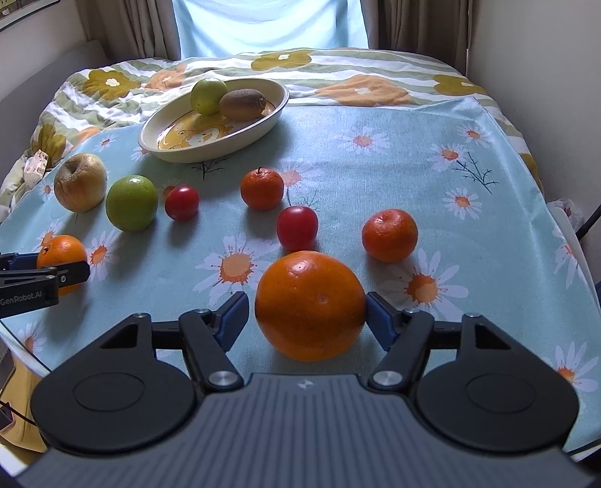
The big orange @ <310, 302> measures 5.0 centimetres across.
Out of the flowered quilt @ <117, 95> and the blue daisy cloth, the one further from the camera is the flowered quilt.
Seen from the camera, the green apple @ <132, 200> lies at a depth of 21.3 centimetres.
